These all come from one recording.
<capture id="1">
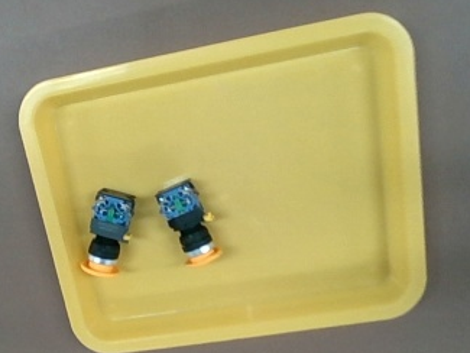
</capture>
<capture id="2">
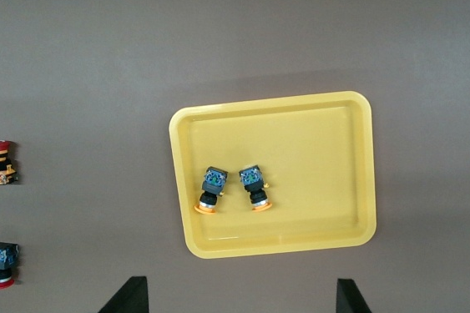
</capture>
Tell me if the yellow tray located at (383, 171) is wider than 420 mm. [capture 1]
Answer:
no
